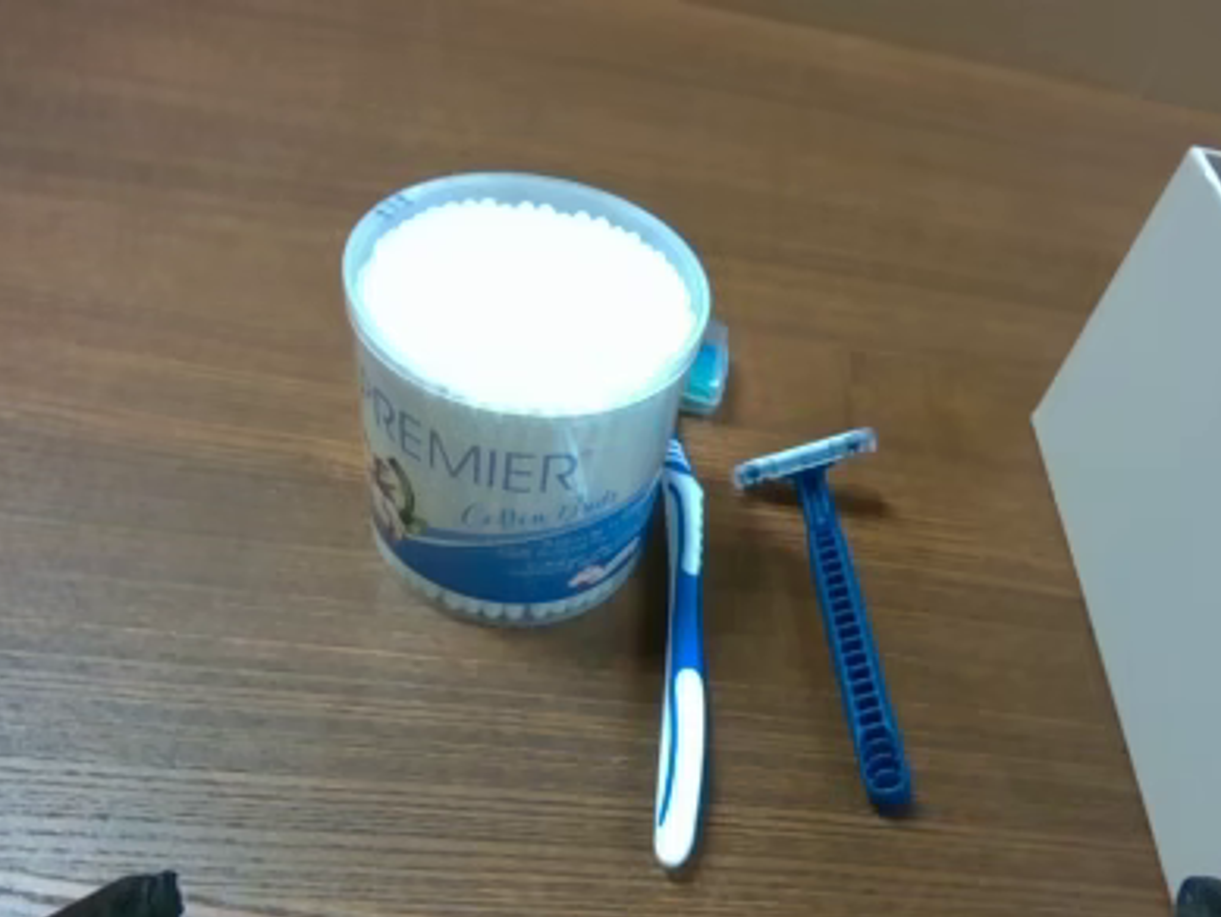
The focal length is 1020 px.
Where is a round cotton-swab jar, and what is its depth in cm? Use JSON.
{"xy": [528, 296], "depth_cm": 22.0}
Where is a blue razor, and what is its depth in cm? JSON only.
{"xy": [798, 466], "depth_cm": 29.7}
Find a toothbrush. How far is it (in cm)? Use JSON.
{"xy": [682, 752], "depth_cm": 23.3}
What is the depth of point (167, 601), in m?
0.246
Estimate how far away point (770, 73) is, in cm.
49.8
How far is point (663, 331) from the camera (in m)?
0.223
